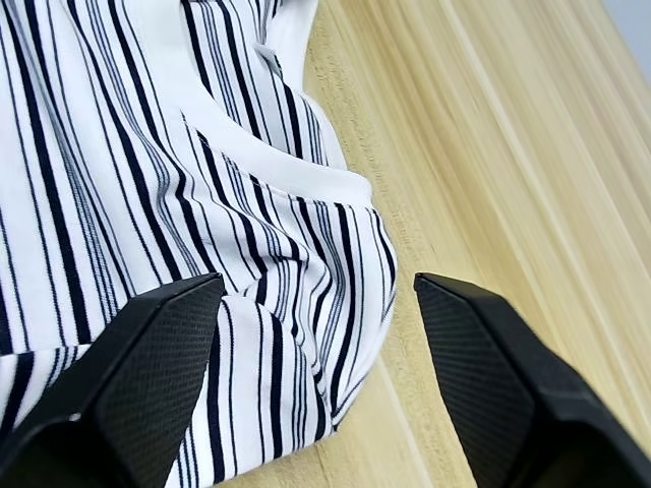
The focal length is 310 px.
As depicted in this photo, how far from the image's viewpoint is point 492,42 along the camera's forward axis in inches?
11.62

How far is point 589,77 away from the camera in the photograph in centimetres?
39.3

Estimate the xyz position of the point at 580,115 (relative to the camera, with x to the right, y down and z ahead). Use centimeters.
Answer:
(28.6, -16.4, 34.2)

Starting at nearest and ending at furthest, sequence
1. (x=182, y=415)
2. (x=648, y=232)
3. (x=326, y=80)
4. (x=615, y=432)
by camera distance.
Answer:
(x=615, y=432) < (x=182, y=415) < (x=326, y=80) < (x=648, y=232)

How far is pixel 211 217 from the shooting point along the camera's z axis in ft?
0.416

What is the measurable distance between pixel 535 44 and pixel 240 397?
45.9cm

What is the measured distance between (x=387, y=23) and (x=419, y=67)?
0.039 meters

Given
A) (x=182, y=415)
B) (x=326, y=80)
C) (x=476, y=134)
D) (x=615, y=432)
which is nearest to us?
(x=615, y=432)

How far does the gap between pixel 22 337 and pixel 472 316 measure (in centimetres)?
12.4

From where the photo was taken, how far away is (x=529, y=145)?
0.884 feet

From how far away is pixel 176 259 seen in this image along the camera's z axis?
11.8 cm

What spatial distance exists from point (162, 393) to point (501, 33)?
0.417m

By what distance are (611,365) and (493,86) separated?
24.5cm

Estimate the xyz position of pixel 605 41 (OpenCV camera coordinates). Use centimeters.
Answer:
(45.9, -36.0, 48.8)

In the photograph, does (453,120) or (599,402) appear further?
(453,120)

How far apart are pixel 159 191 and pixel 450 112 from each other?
0.211 m

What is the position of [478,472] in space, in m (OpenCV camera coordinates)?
(0.033, 0.046, 0.067)

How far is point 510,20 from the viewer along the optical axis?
0.329 m

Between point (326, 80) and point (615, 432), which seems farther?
point (326, 80)

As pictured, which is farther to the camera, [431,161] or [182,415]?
[431,161]

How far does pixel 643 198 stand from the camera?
35.8cm

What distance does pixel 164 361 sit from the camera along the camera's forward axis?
0.222 ft

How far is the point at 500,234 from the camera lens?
0.218 m
